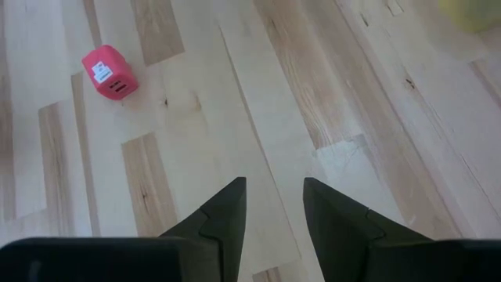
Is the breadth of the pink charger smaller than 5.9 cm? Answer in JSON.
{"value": true}
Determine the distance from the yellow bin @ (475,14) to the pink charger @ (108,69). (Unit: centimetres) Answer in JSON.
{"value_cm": 34.3}
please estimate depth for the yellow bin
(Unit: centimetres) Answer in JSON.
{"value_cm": 23.0}
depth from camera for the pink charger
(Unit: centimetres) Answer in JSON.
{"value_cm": 24.1}
